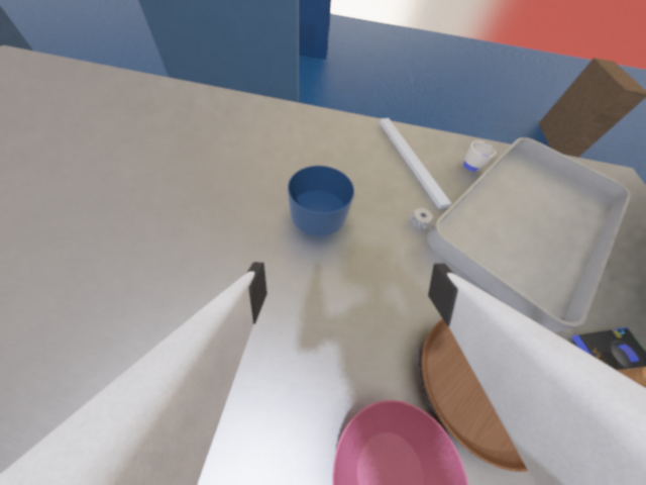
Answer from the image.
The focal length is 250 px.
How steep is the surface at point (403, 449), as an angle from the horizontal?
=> ~0°
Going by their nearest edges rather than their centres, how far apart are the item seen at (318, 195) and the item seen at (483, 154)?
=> ~0.263m
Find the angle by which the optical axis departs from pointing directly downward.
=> ~34°
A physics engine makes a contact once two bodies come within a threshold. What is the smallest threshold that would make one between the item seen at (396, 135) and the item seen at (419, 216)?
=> ~0.034m
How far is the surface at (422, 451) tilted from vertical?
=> ~51°
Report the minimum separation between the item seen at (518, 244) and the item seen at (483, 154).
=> ~0.008m
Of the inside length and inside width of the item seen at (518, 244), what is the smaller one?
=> ~0.196m
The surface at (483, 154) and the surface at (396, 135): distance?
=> ~0.171m
